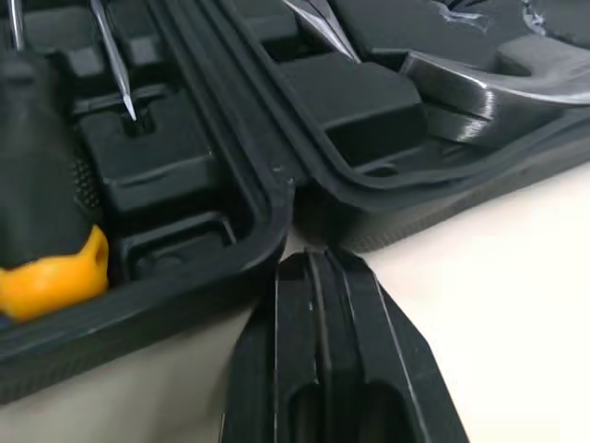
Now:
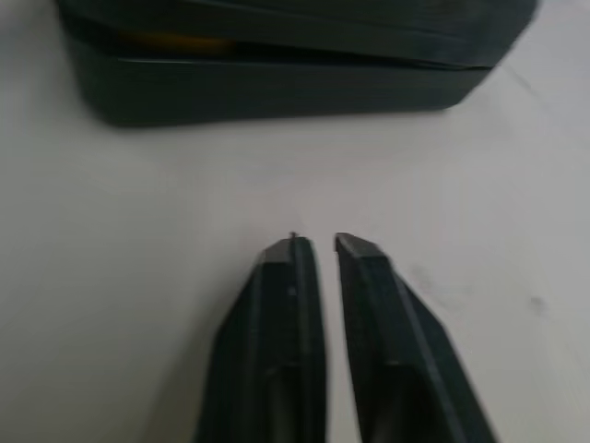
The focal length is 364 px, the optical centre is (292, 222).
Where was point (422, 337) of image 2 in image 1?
on the gripper
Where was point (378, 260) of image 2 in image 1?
on the gripper
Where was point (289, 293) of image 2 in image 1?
on the gripper
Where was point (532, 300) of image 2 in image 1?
out of view
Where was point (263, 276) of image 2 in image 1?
on the gripper
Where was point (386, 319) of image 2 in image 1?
on the gripper
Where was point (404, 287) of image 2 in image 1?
on the gripper
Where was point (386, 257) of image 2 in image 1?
on the gripper
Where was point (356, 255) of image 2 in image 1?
on the gripper
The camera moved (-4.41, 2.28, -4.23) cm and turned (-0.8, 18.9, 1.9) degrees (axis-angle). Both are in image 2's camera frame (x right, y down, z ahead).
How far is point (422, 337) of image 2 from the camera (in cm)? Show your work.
Match in image 1: it moves with the camera, so can't triangulate
Depth by eye ≈ 6.2 cm
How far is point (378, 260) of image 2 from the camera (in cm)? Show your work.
Match in image 1: it moves with the camera, so can't triangulate
Depth by eye ≈ 7.4 cm
